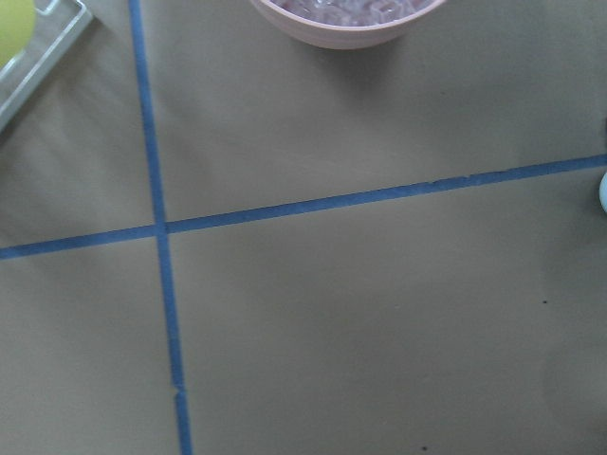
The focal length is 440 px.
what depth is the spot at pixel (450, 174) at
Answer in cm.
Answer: 38 cm
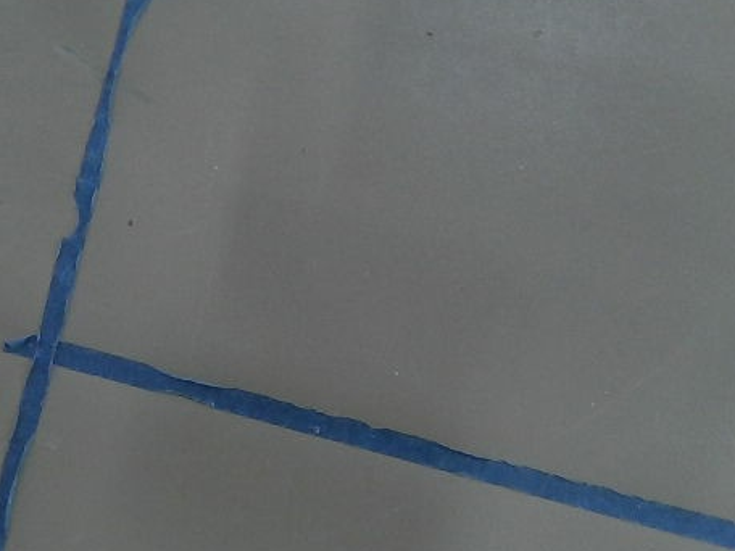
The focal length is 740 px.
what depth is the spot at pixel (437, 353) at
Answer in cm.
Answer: 29 cm
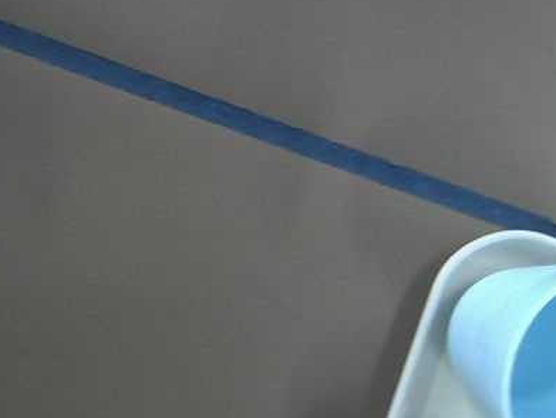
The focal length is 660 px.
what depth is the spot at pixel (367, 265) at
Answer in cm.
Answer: 28 cm
